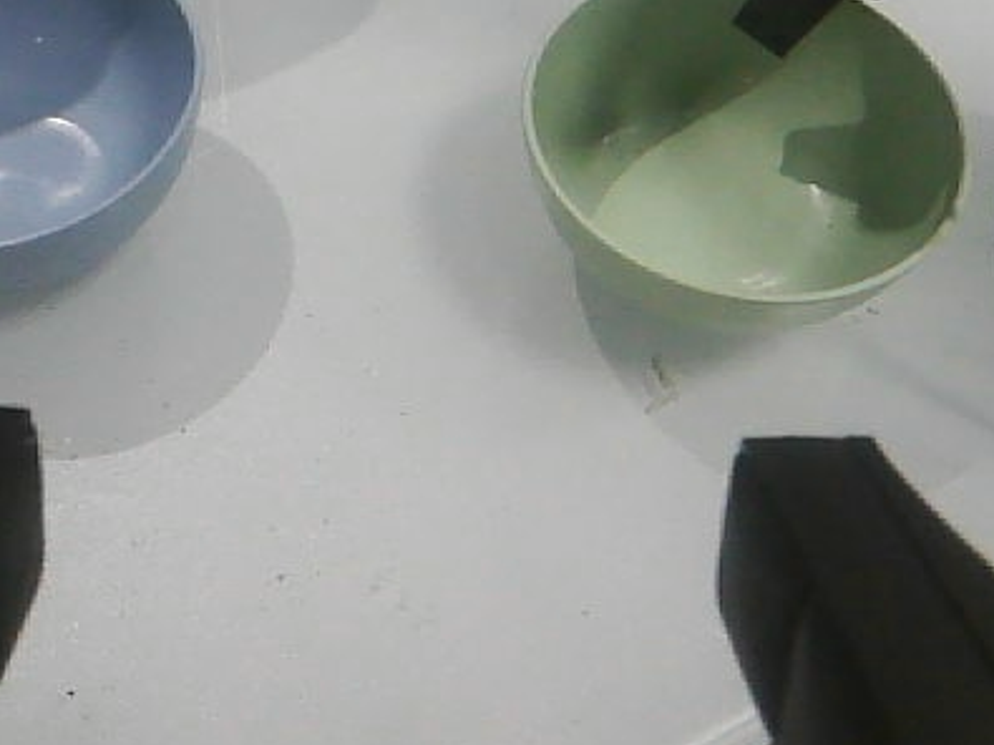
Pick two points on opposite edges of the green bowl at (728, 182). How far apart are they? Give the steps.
True size ≈ 12.7 cm
Edges: (529, 144), (962, 144)
Size in the image = 962 - 529 = 433 px
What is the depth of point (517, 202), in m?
0.43
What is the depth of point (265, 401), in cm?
38.3
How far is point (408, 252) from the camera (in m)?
0.41
